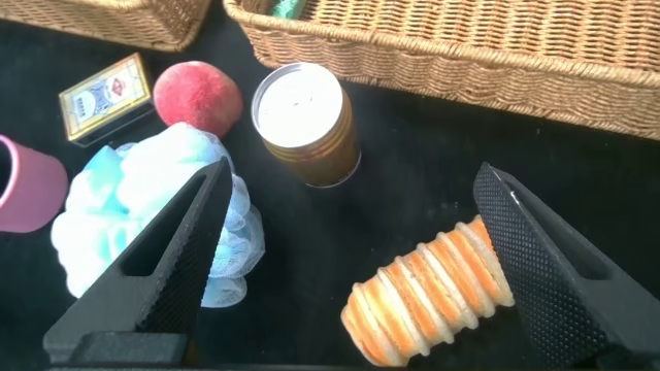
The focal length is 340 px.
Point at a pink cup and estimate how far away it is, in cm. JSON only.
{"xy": [33, 173], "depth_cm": 30.3}
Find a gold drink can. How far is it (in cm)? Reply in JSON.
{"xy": [301, 103], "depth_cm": 21.5}
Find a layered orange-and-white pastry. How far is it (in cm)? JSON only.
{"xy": [427, 295], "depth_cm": 21.8}
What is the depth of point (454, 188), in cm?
26.5
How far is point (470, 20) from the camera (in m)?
0.296
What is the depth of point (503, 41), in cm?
28.5
